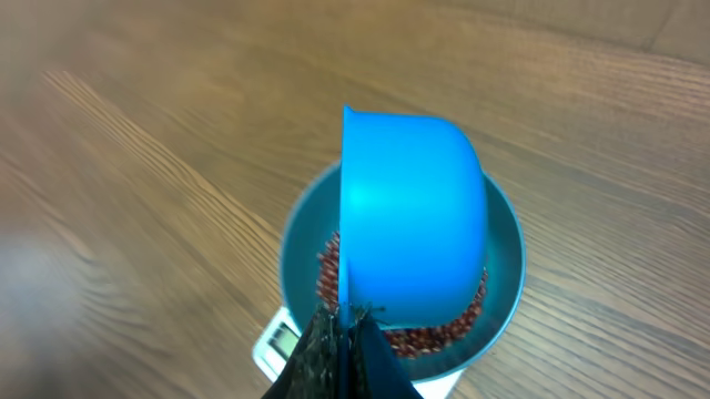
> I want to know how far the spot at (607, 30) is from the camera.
approximately 15.3 inches
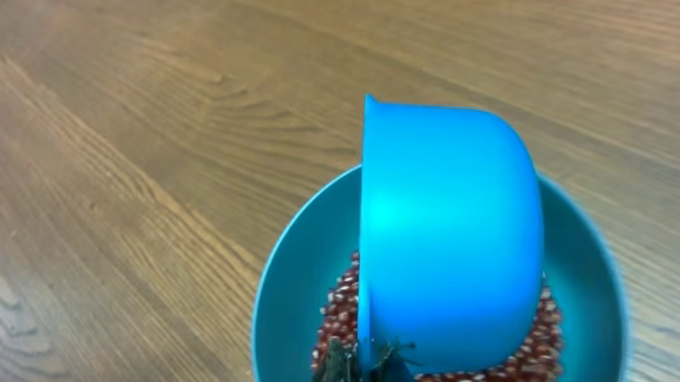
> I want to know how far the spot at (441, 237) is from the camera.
approximately 4.0 inches
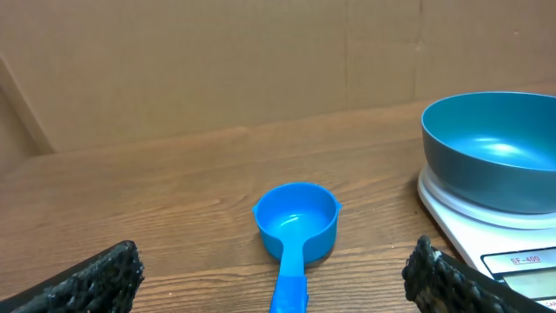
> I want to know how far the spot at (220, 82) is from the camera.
approximately 22.5 inches
